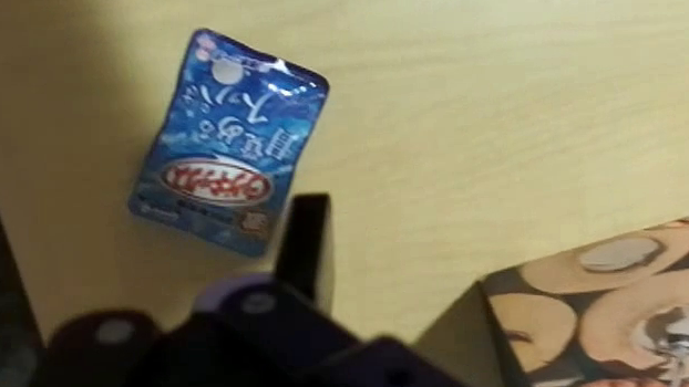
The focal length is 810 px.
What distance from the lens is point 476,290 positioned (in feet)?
1.725

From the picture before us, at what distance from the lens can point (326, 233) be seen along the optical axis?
0.472 feet

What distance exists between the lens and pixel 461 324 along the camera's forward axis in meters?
0.532

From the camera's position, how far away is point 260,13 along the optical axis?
0.467 meters

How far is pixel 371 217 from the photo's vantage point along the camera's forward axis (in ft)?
1.666

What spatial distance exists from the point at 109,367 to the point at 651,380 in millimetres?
324

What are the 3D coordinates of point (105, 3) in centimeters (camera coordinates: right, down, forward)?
(-13.4, -10.7, 46.2)

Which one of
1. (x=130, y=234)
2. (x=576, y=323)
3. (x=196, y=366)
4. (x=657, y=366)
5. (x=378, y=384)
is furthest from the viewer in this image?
(x=130, y=234)

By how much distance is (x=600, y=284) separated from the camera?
458 mm

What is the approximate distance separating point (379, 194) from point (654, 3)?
20.3 centimetres

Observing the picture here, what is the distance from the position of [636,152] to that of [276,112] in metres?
0.226

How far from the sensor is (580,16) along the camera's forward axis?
471 millimetres

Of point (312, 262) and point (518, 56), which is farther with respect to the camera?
point (518, 56)

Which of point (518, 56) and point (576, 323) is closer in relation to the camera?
point (576, 323)

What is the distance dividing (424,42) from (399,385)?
40.1 cm

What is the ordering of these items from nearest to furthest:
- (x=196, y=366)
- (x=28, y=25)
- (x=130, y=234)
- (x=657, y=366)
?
(x=196, y=366)
(x=657, y=366)
(x=28, y=25)
(x=130, y=234)

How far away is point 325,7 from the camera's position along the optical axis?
0.466 m

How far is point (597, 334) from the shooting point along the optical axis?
0.411 metres

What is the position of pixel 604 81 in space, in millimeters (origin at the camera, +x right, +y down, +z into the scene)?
(159, -69, 484)

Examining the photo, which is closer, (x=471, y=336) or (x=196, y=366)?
(x=196, y=366)

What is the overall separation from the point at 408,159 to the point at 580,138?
109 millimetres

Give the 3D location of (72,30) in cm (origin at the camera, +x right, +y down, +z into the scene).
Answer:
(-15.3, -9.3, 46.7)

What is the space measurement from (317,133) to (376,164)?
0.041 m
